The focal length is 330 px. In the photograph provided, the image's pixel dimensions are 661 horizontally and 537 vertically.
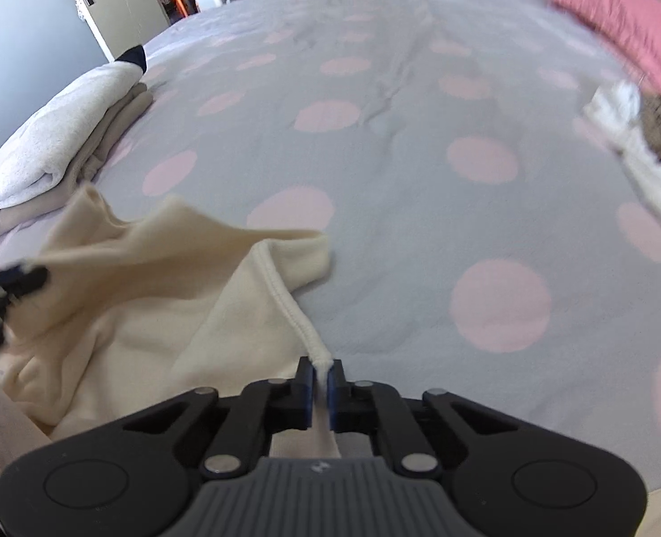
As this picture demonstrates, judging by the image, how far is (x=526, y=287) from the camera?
20.3 cm

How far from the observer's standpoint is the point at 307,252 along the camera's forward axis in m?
0.216

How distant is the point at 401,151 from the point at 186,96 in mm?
393

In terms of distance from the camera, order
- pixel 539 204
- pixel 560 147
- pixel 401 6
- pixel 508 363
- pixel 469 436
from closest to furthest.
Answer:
pixel 469 436, pixel 508 363, pixel 539 204, pixel 560 147, pixel 401 6

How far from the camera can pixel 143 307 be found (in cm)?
19.4

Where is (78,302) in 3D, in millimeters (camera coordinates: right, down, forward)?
(-166, 20, 174)

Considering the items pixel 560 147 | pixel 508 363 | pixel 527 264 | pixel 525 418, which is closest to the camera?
pixel 525 418

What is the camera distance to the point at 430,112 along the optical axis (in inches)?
12.96

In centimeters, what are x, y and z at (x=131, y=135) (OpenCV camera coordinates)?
(-31.4, -21.8, 43.5)

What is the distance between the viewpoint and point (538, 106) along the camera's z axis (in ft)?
1.050

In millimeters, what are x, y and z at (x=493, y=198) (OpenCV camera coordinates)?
(134, -59, 249)

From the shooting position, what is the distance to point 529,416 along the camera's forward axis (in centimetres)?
15.8

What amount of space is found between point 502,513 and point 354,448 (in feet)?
0.391

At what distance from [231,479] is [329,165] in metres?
0.281

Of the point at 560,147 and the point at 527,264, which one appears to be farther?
the point at 560,147

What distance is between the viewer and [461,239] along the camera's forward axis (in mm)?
232

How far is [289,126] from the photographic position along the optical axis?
34.7 cm

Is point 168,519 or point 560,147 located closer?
point 168,519

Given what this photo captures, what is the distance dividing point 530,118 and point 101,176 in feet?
1.833

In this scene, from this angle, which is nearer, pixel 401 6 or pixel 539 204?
pixel 539 204

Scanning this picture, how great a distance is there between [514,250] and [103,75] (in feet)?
2.117

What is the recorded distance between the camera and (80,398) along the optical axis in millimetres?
172
